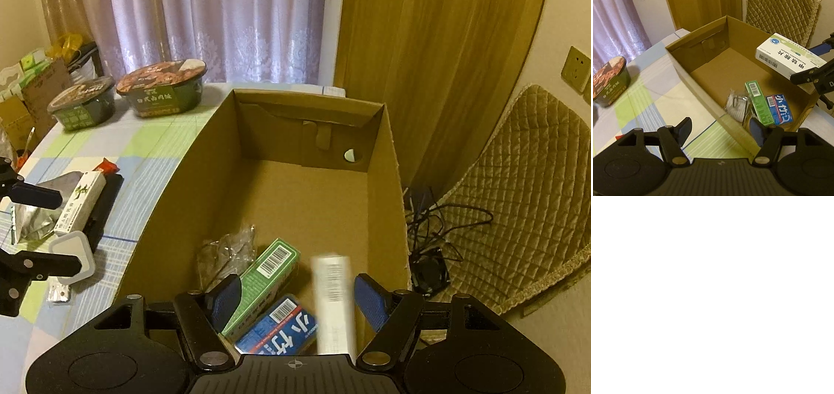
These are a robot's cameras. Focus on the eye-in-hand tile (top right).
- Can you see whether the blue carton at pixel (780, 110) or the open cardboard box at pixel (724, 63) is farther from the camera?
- the open cardboard box
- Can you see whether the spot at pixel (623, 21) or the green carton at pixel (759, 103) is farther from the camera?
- the spot at pixel (623, 21)
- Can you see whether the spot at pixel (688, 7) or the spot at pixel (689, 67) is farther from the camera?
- the spot at pixel (688, 7)
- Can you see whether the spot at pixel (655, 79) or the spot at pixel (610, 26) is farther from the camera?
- the spot at pixel (610, 26)
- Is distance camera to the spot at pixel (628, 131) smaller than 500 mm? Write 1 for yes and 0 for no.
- 1
